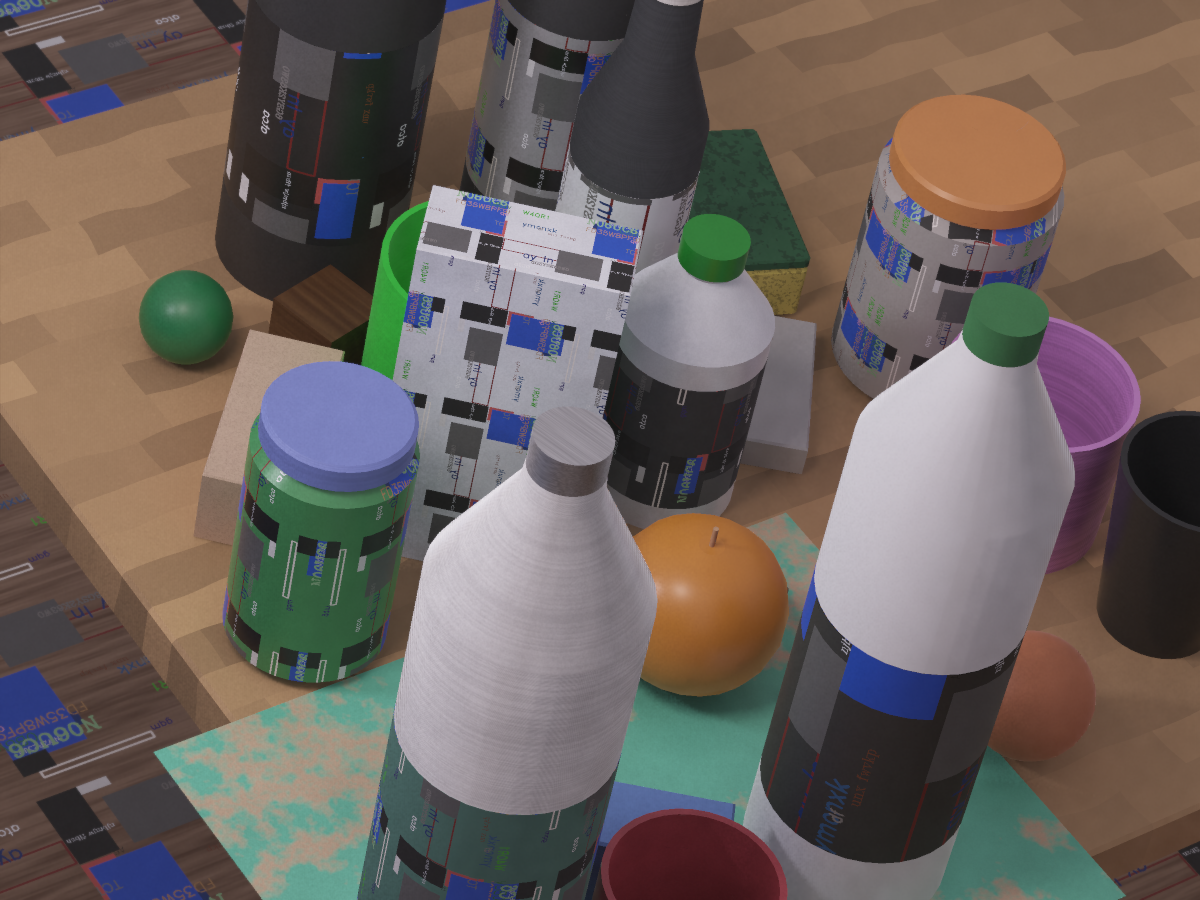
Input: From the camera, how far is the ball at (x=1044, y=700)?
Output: 6.2 ft
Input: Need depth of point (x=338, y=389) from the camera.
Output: 6.1 ft
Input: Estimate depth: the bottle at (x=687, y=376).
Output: 6.4 ft
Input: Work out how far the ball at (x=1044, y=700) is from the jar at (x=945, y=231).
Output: 0.8 ft
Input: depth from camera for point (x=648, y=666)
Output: 6.2 ft
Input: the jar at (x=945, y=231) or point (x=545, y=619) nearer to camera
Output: point (x=545, y=619)
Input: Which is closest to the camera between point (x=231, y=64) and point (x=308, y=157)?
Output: point (x=308, y=157)
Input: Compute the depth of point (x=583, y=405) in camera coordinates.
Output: 6.2 ft
